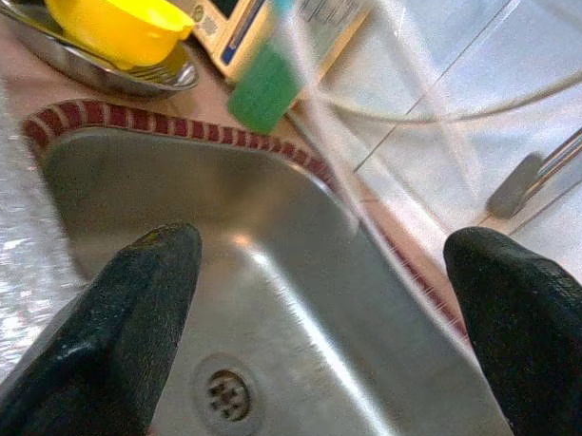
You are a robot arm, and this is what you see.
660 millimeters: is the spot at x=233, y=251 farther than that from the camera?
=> no
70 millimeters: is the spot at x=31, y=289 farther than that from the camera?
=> yes
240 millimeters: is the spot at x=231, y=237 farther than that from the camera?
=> yes
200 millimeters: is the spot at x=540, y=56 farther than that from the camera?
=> yes
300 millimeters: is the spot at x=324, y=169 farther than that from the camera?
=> yes
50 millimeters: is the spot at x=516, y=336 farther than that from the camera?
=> yes
